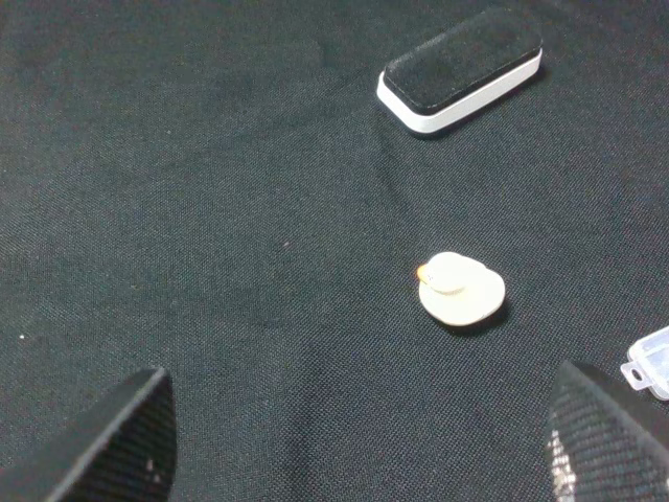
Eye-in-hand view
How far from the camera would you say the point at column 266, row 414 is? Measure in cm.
35.6 cm, roughly.

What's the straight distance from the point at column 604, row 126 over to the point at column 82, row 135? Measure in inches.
Roughly 15.2 in in a straight line.

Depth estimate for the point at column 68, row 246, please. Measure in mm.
The camera is 417 mm from the point at column 68, row 246.

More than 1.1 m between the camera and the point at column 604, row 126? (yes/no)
No

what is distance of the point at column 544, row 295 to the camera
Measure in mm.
Depth: 397 mm.

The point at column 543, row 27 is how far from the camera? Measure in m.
About 0.537 m.

